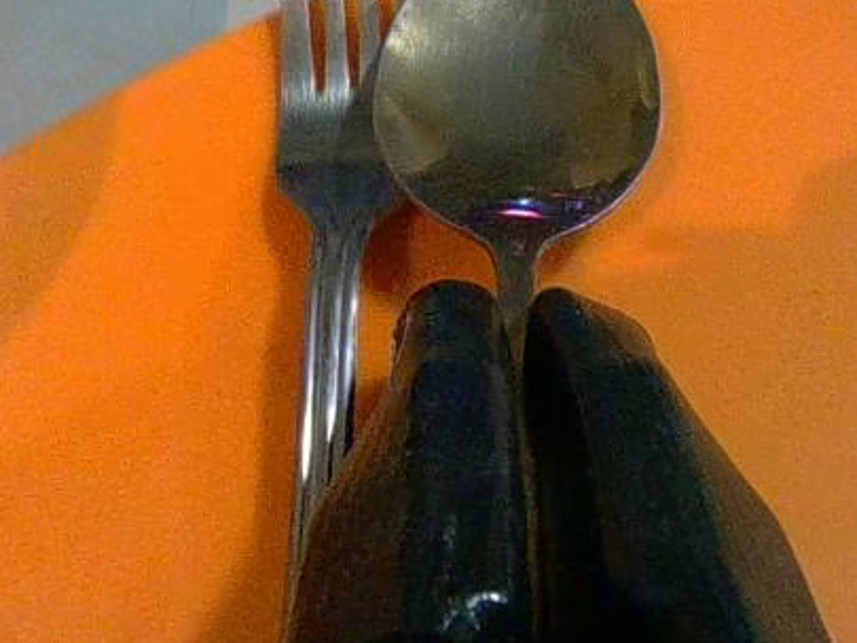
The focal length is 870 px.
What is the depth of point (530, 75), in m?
0.12
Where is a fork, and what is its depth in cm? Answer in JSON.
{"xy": [335, 174], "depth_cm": 12.0}
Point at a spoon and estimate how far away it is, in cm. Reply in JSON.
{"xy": [517, 89], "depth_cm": 11.7}
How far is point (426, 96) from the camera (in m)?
0.12
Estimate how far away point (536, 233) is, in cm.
11.2
